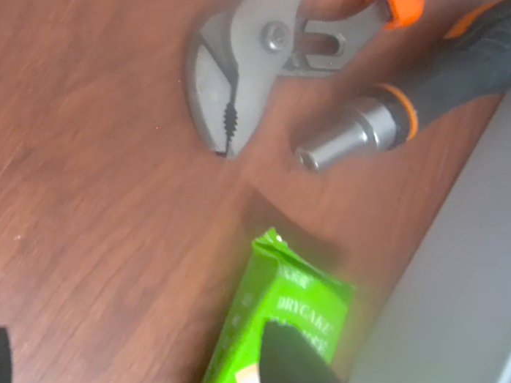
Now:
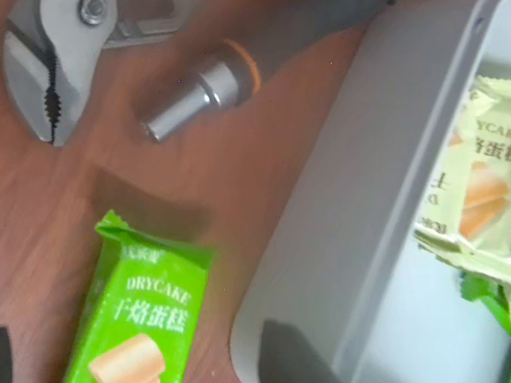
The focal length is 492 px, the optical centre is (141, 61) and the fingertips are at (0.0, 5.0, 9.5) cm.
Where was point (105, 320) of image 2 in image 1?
[255, 333]
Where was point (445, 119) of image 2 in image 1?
out of view
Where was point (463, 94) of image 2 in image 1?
out of view
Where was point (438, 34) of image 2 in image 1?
out of view
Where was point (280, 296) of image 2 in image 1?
[402, 347]
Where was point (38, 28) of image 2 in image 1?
[226, 46]
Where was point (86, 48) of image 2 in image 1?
[264, 72]
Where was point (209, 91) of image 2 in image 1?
[368, 130]
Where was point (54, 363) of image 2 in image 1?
[195, 367]
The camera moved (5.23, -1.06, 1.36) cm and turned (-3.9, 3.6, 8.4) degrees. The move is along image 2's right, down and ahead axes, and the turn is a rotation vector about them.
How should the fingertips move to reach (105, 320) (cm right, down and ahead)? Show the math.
Same point in image 1: (255, 333)
Lens distortion: small
Corrected for the turn = (255, 333) rotated by (3.9, -3.6, -8.4) degrees = (254, 271)
Shift in x = 254 - 105 = 149 px
Pixels from centre = 254 - 141 = 113 px
Depth = (focal length · move right - pixels from centre · move ahead) / shift = (492 · 5.23 - 113 · 1.36) / 149 = (2573.16 - 153.68) / 149 = 2419.48 / 149 = 16.2 cm
Right of the camera ≈ -1.2 cm
Down from the camera ≈ 8.0 cm
Offset = (right, down, depth) - fingertips = (-1.2, 8.0, 16.2) - (0.0, 5.0, 9.5) = (-1.2, 3.0, 6.7) cm
Would the fingertips close on that exact spot? no
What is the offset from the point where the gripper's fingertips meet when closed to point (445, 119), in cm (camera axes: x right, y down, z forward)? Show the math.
Same point in image 1: out of view, so can't triangulate
Depth ≈ 17.9 cm
Right of the camera = (x - centre x) · depth / focal length = (445 - 141) · 17.9 / 492 = 11.1 cm
Down from the camera = (y - centre y) · depth / focal length = (119 - 61) · 17.9 / 492 = 2.1 cm
Offset = (right, down, depth) - fingertips = (11.1, 2.1, 17.9) - (0.0, 5.0, 9.5) = (11.1, -2.9, 8.4) cm
Would the fingertips close on that exact spot? no
